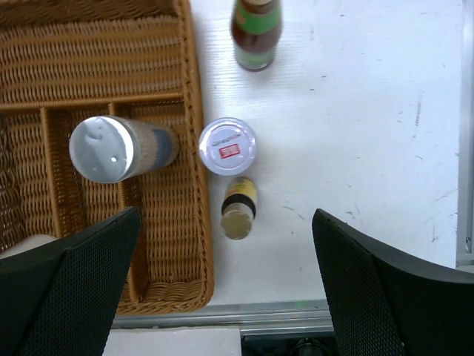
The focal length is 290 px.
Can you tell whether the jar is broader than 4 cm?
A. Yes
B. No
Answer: A
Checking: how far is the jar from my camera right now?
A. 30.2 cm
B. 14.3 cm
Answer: A
